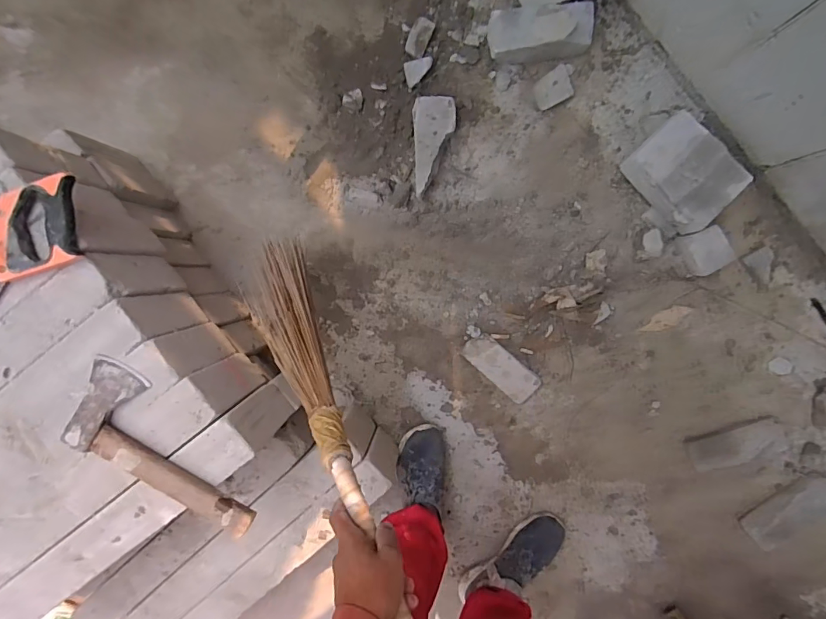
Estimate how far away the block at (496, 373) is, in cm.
98.8
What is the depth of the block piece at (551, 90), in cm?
94.2
